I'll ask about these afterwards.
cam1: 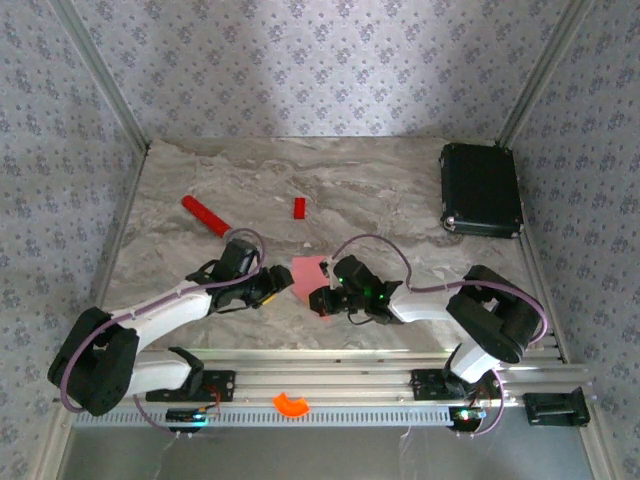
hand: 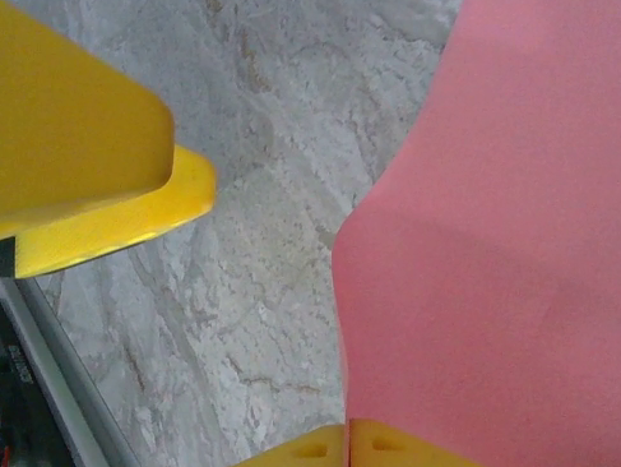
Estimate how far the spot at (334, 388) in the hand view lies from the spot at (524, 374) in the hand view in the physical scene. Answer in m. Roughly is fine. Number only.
0.06

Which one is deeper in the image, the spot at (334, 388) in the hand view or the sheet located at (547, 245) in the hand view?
spot at (334, 388) in the hand view

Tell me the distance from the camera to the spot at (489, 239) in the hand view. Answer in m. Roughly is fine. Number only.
0.11

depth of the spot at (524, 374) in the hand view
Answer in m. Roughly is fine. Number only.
0.10

